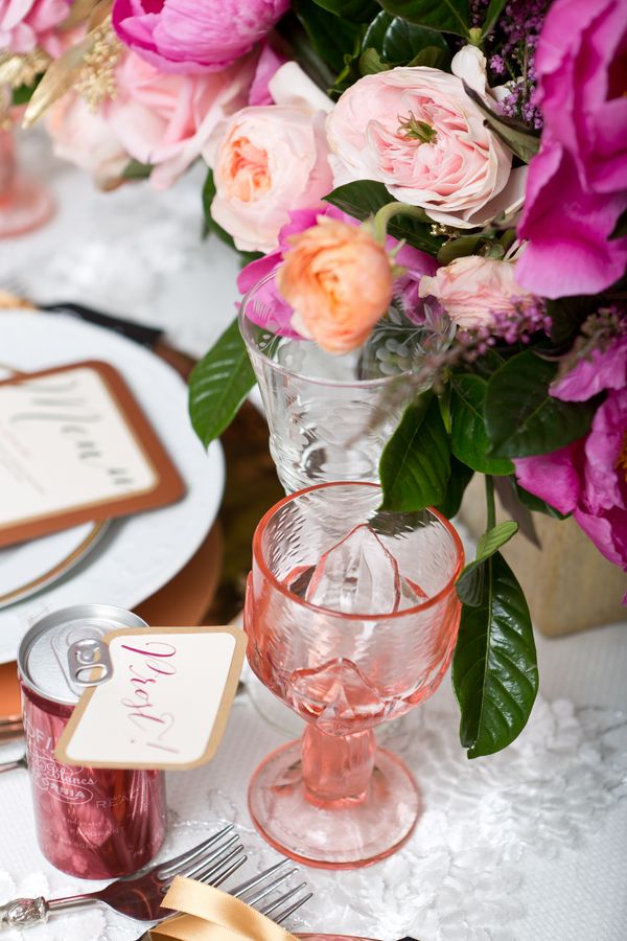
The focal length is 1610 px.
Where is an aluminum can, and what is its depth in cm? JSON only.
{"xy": [83, 795], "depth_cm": 60.2}
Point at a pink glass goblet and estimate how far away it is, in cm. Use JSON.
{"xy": [345, 662], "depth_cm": 58.9}
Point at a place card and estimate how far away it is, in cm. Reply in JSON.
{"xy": [155, 699], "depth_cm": 56.9}
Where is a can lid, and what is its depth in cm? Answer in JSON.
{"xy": [59, 644], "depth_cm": 59.5}
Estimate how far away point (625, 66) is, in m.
0.523
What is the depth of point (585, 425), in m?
0.561
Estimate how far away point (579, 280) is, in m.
0.527
